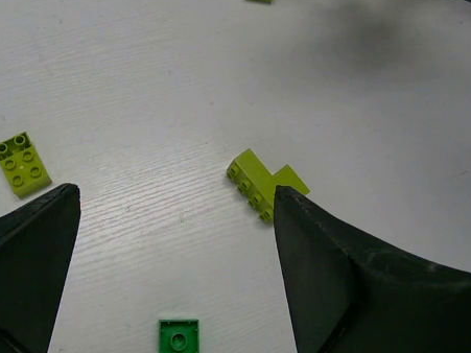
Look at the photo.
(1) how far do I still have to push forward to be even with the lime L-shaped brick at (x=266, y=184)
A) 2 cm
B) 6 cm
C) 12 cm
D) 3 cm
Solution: C
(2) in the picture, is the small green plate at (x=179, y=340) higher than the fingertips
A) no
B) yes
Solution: A
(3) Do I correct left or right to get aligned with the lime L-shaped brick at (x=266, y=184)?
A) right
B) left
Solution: A
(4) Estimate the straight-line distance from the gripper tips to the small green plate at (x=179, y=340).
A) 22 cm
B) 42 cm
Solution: A
